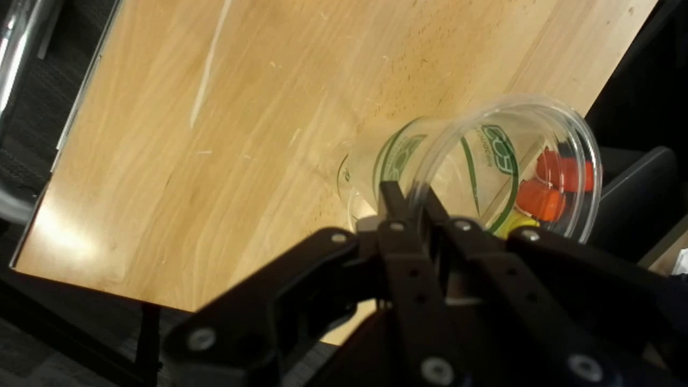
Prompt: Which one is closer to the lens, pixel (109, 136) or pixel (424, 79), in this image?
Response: pixel (109, 136)

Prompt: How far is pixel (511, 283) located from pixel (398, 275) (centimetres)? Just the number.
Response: 2.6

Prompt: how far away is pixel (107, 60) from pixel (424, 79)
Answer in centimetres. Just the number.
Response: 26.2

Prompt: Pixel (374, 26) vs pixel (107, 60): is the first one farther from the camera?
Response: Yep

